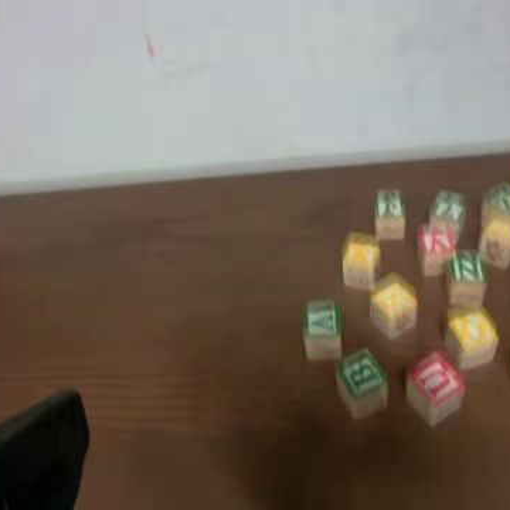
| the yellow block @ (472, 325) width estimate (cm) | 3.2 |
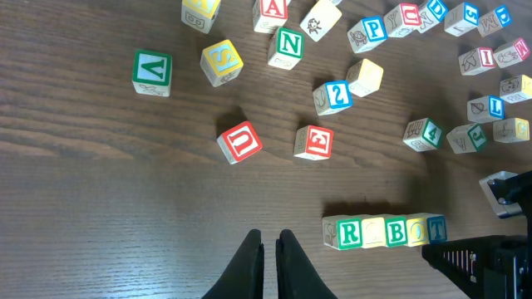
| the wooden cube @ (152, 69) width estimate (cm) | 3.1 |
